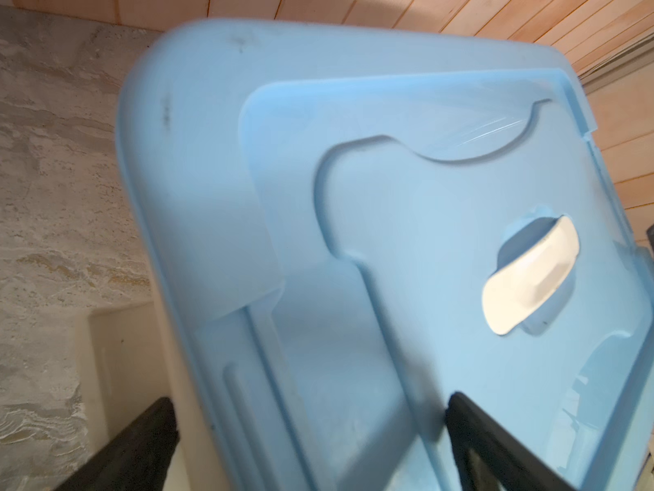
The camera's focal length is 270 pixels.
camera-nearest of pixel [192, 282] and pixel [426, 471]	pixel [192, 282]
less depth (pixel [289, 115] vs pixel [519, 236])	pixel [289, 115]
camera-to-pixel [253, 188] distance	74 mm
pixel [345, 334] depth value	89 mm
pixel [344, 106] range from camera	103 mm
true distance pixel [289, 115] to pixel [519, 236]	133 mm
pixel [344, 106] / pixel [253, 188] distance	51 mm
